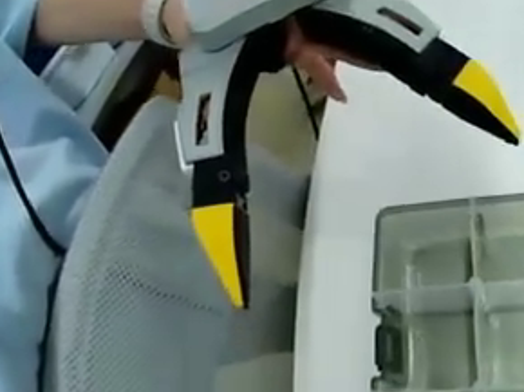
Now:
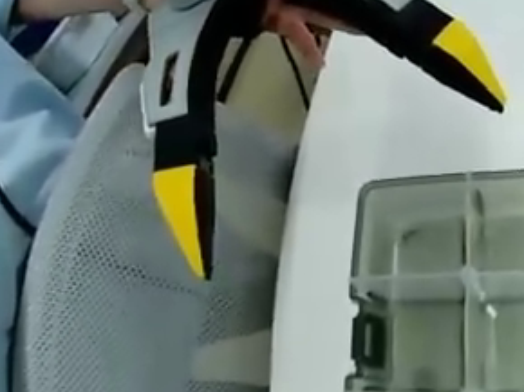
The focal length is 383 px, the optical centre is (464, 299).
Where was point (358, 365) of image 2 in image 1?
[382, 370]
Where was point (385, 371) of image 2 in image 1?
[403, 376]
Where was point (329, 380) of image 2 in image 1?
[351, 386]
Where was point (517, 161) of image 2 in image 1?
[513, 185]
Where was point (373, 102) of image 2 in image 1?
[380, 134]
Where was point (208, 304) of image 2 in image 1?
[231, 320]
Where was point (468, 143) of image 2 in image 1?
[471, 169]
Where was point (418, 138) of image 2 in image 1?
[423, 167]
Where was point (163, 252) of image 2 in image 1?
[190, 273]
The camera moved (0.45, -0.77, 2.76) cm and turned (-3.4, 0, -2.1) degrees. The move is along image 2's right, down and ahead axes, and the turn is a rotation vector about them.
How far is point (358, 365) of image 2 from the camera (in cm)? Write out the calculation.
Same point in image 1: (382, 370)
Lens distortion: small
Corrected for the turn = (382, 370) rotated by (3.4, 0, 2.1) degrees = (381, 344)
Shift in x = 381 - 358 = 23 px
Pixels from centre = 381 - 464 = -83 px
Depth = (focal length * move right - pixels from centre * move ahead) / shift = (383 * 0.45 - (-83) * 2.76) / 23 = (172.35 - (-229.08)) / 23 = 401.43 / 23 = 17.5 cm
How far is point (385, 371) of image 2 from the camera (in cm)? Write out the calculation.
Same point in image 1: (403, 376)
Lens distortion: small
Corrected for the turn = (403, 376) rotated by (3.4, 0, 2.1) degrees = (401, 350)
Shift in y = 350 - 371 = -21 px
Pixels from centre = 350 - 299 = 51 px
Depth = (focal length * move down - pixels from centre * move ahead) / shift = (383 * (-0.77) - 51 * 2.76) / (-21) = (-294.91 - 140.76) / (-21) = -435.67 / (-21) = 20.7 cm
